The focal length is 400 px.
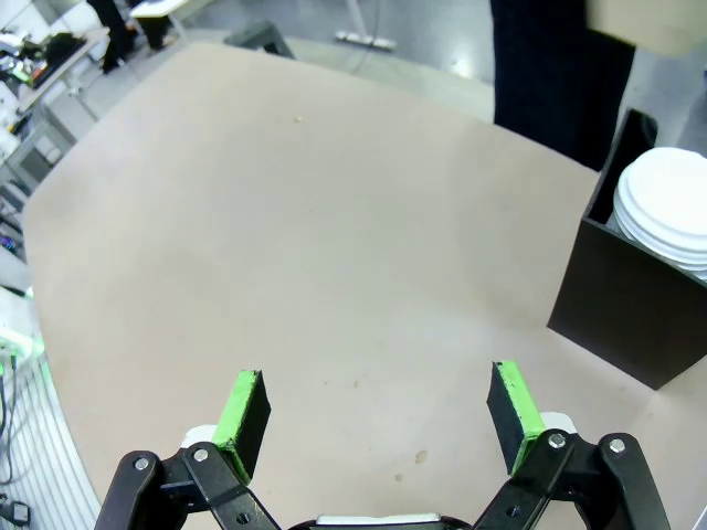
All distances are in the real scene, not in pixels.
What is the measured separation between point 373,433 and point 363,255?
0.163 m

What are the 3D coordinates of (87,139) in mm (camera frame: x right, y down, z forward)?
(-616, -312, 755)

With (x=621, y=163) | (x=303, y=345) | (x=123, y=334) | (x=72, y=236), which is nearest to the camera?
(x=621, y=163)

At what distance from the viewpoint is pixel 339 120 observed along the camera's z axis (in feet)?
1.599

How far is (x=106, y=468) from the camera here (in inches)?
13.46

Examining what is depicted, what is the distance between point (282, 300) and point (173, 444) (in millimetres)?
178

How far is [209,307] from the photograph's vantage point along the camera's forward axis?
15.80 inches

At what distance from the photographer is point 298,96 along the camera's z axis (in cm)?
54.6

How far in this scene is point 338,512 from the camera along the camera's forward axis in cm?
27.0

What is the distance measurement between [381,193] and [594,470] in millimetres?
357

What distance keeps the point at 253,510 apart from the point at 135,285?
18.20 inches

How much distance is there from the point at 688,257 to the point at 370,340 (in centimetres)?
24.7

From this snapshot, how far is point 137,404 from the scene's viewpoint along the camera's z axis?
36.9cm

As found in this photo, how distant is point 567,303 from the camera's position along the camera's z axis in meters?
0.244

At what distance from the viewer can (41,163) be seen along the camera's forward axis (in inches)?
67.42

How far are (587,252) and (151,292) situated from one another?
44.4 centimetres

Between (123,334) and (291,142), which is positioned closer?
(123,334)

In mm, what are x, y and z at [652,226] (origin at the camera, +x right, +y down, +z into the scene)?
(161, -25, 174)

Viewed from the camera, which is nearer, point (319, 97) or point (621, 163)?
point (621, 163)

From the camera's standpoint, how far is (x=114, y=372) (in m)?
0.399

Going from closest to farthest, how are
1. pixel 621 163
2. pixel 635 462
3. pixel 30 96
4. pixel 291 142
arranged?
pixel 635 462, pixel 621 163, pixel 291 142, pixel 30 96

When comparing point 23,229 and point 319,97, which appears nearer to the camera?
point 319,97

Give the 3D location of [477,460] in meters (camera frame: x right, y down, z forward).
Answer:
(0.090, 0.136, 0.262)
